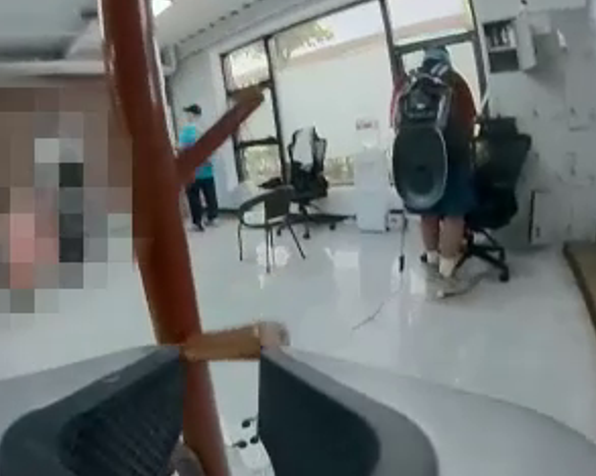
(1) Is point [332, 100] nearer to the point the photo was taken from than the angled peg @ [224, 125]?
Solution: No
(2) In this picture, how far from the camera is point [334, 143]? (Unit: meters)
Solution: 3.905
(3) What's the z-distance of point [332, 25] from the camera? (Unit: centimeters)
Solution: 336.9
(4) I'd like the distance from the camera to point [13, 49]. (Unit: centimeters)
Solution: 244.2
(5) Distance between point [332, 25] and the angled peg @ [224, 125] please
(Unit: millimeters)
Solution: 4116
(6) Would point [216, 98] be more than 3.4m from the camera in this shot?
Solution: Yes
